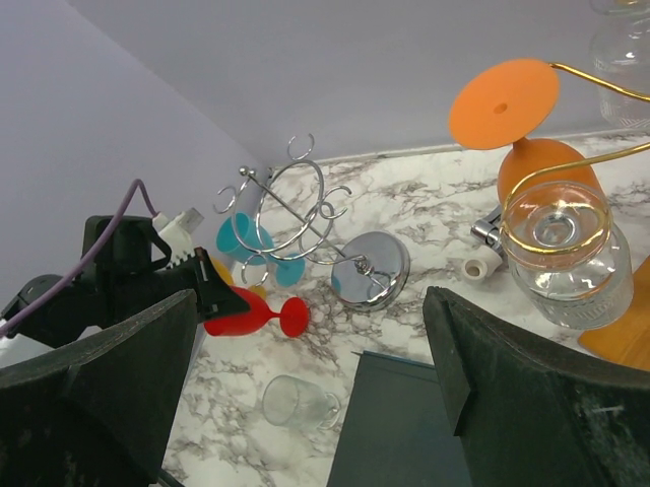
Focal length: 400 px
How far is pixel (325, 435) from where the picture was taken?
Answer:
61.3 cm
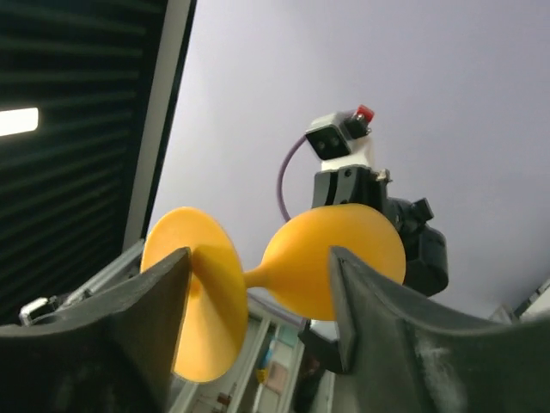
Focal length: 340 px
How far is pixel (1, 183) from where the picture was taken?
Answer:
230.8 cm
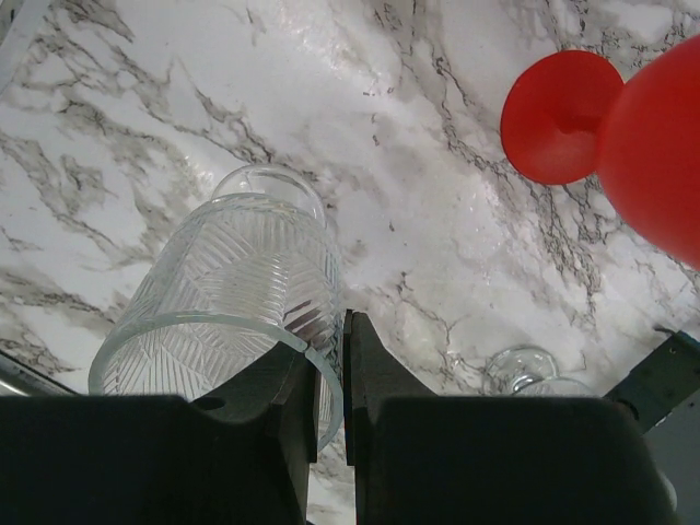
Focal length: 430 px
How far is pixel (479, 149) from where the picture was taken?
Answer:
25.6 cm
